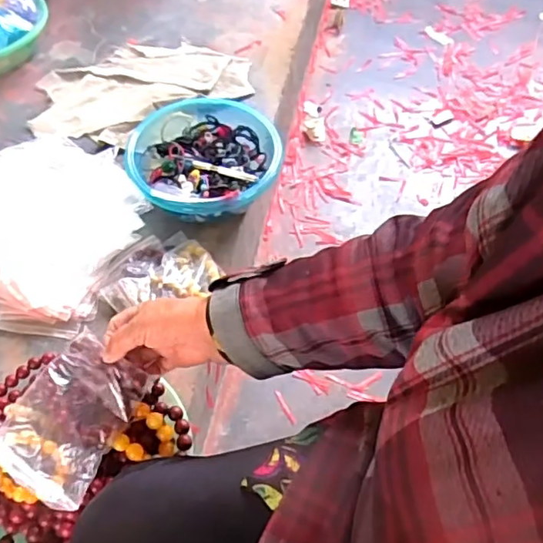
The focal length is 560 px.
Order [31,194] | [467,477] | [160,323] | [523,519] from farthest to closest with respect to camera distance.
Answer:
[31,194] > [160,323] > [467,477] > [523,519]

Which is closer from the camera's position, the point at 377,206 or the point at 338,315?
the point at 338,315

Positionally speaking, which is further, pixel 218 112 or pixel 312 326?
pixel 218 112

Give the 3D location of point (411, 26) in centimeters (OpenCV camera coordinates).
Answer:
(35.1, -61.4, 146.0)

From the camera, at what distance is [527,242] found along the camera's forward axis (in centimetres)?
21.9

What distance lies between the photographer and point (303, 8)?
1.149 metres

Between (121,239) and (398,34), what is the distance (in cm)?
99.4

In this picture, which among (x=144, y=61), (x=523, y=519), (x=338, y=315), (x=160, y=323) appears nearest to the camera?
(x=523, y=519)

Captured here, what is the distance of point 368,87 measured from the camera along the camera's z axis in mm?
1311

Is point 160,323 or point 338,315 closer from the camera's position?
point 338,315

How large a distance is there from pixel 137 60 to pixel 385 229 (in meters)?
0.790

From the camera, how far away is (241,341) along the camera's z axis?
1.549ft

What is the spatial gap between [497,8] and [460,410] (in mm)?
1568

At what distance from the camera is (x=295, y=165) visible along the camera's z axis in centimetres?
116.9

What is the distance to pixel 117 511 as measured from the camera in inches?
16.31

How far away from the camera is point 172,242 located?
80.5 cm

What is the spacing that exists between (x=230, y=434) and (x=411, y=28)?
1135 millimetres

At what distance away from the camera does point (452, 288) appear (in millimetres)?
306

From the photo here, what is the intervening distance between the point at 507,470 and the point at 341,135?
107.3 cm

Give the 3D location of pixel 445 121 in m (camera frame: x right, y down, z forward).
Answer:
(0.376, -0.323, 1.251)

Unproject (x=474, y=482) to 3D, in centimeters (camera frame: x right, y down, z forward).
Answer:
(8.0, 8.4, 22.2)

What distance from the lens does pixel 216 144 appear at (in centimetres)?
88.3

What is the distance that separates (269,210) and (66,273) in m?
0.451
